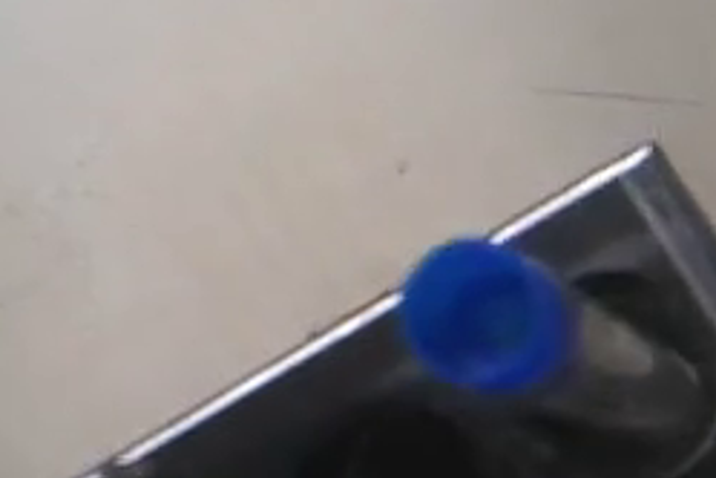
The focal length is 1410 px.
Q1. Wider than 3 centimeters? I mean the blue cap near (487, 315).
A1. no

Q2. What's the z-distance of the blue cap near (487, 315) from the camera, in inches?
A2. 4.4 inches

